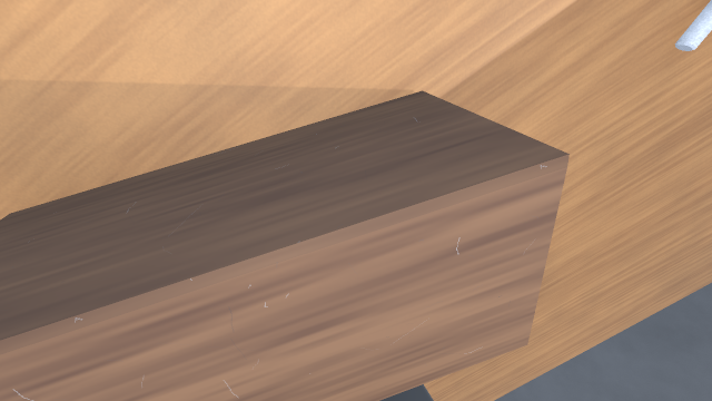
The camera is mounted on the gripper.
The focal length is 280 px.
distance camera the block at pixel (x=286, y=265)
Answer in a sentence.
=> Along the camera's viewing axis, the block at pixel (x=286, y=265) is 43 millimeters out.
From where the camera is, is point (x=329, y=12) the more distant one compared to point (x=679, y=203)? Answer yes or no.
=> no
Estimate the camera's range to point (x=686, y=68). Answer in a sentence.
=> The depth of point (x=686, y=68) is 117 millimeters.
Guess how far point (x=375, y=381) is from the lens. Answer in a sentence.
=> The z-distance from the camera to point (x=375, y=381) is 68 millimeters.
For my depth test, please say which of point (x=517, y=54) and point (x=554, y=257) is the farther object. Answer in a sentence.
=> Of point (x=517, y=54) and point (x=554, y=257), the one farther from the camera is point (x=554, y=257).
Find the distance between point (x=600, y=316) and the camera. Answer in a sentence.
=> Along the camera's viewing axis, point (x=600, y=316) is 221 millimeters out.
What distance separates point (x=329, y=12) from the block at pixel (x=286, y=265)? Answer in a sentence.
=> A string stretched from point (x=329, y=12) to the block at pixel (x=286, y=265) would measure 73 millimeters.
